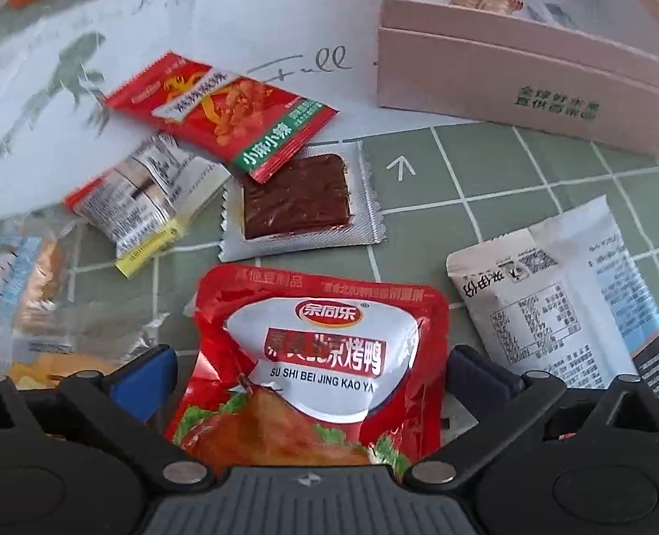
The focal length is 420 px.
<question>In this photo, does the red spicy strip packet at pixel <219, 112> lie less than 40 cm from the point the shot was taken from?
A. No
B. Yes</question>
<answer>B. Yes</answer>
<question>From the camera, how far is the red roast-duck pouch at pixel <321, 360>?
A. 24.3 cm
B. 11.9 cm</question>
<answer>B. 11.9 cm</answer>
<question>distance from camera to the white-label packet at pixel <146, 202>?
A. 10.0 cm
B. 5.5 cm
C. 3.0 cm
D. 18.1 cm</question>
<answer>D. 18.1 cm</answer>
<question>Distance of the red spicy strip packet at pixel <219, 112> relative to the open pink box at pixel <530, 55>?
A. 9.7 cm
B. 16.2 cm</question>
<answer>B. 16.2 cm</answer>
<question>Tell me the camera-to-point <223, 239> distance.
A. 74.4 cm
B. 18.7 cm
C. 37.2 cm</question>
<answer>B. 18.7 cm</answer>
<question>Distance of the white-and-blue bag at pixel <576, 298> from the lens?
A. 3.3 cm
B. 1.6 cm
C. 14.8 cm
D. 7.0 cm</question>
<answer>C. 14.8 cm</answer>
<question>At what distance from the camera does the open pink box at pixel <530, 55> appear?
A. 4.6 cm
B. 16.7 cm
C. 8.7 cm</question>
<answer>B. 16.7 cm</answer>
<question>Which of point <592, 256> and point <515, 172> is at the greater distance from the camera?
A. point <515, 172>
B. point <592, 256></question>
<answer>A. point <515, 172></answer>
